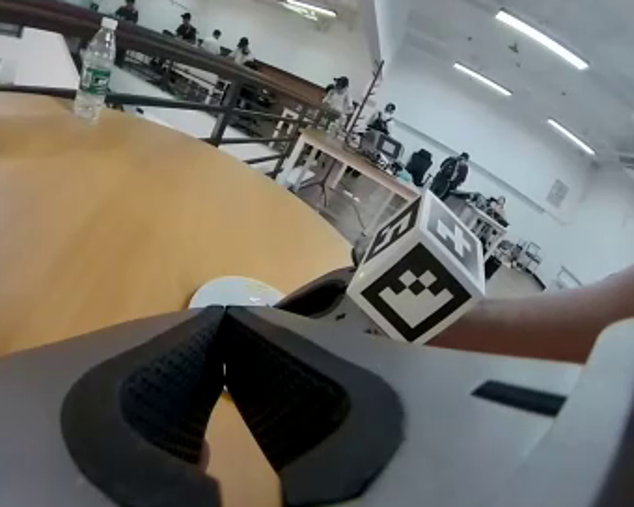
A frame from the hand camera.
Q: Tell me the distance from the viewpoint to the plate at x=230, y=295. [cm] Return JSON.
A: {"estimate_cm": 32}
Q: Is point x=316, y=64 nearer the camera than point x=69, y=211 is? Return JSON.
A: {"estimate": false}
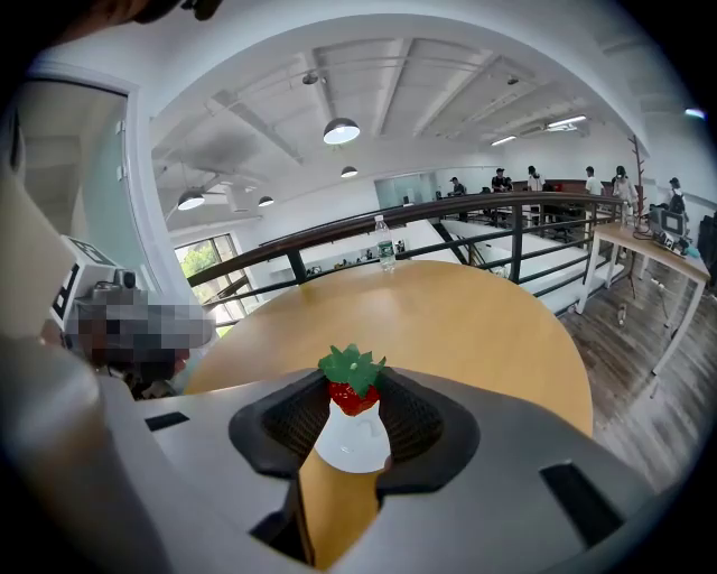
Q: Tell me the distance from the viewpoint to the toy strawberry at x=354, y=386. [cm] Return JSON.
A: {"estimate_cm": 9}
Q: Is point x=388, y=381 nearer the camera than point x=365, y=417 is? Return JSON.
A: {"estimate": true}
